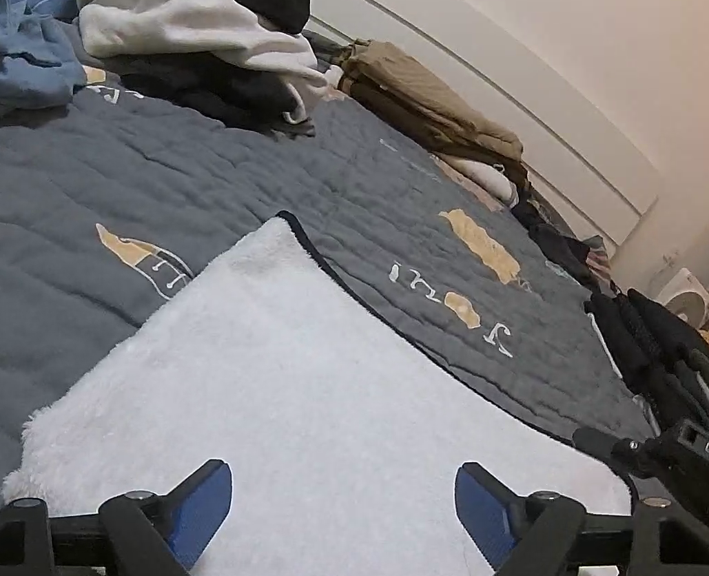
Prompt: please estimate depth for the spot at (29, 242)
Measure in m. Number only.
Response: 0.283

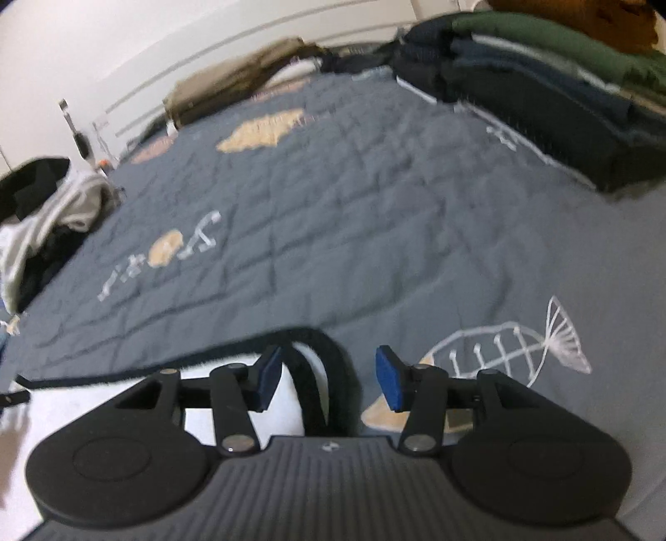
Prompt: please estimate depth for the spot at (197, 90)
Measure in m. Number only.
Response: 1.003

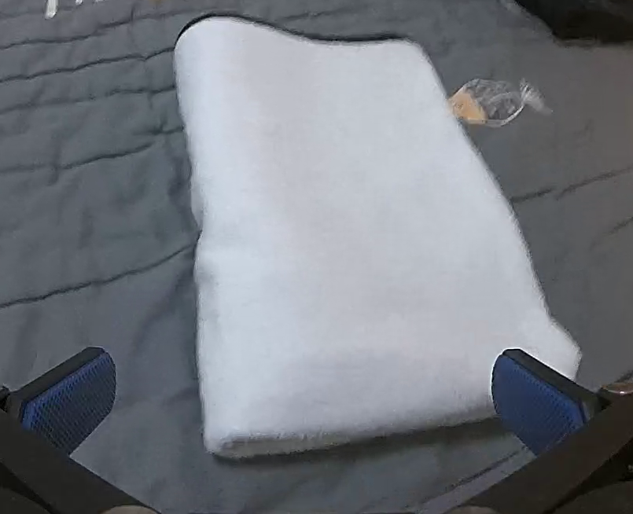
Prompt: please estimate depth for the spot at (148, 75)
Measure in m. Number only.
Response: 0.469

